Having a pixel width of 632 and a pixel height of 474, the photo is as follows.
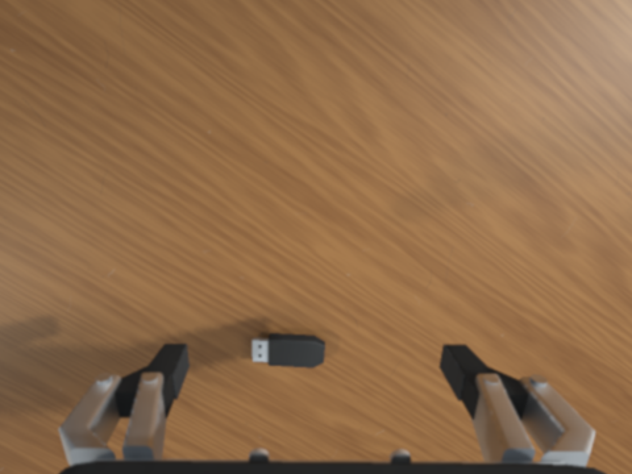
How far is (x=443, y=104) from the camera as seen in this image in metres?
0.18

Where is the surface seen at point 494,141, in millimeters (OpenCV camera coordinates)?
(80, -43, 190)

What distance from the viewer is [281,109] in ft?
0.60

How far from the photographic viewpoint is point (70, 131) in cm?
18.1

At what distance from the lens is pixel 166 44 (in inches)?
6.76

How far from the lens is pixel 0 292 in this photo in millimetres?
207

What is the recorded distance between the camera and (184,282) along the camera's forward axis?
20.8 cm

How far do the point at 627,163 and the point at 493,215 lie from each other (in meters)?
0.06

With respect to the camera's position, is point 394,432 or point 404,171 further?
point 394,432

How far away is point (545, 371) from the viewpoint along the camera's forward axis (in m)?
0.23

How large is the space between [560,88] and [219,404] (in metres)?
0.24

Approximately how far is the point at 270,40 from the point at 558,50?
0.12 metres

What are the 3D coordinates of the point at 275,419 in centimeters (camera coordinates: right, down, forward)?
(-2.6, 11.5, 24.0)

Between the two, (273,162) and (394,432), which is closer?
(273,162)

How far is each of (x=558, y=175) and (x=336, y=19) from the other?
0.12m

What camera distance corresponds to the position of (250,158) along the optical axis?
18.9 centimetres
